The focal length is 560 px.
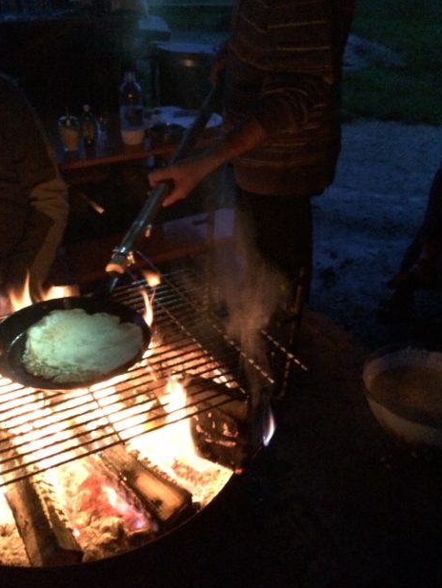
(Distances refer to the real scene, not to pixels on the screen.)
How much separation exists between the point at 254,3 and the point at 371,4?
17.7 m

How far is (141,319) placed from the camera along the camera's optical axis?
76.2 inches

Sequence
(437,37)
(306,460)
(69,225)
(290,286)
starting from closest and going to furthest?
1. (306,460)
2. (290,286)
3. (69,225)
4. (437,37)

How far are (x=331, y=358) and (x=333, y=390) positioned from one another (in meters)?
0.20

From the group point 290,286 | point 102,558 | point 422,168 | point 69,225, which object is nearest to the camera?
point 102,558

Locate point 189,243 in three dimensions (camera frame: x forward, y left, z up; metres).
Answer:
(4.02, 0.23, 0.37)

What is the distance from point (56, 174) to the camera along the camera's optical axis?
2996 millimetres

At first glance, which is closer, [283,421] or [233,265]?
[283,421]

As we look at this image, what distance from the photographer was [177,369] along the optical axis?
2.14 meters

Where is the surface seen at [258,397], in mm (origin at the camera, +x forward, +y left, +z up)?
(1978, -134, -367)

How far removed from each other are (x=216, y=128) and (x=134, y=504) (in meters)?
2.84

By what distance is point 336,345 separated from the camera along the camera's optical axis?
8.08 feet

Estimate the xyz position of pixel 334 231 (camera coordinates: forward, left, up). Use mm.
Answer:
(5243, -1073, 589)

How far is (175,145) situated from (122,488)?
2440mm

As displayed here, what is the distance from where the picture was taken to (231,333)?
2.46 metres

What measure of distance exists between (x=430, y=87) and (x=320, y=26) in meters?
9.60

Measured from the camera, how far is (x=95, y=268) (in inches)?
144

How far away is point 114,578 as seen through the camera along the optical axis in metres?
1.53

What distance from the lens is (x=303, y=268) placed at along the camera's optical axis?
1.89 m

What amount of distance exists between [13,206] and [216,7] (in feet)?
36.5

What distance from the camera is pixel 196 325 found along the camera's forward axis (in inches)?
96.5

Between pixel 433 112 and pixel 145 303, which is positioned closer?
pixel 145 303

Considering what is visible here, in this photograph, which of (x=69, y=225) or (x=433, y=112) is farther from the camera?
(x=433, y=112)
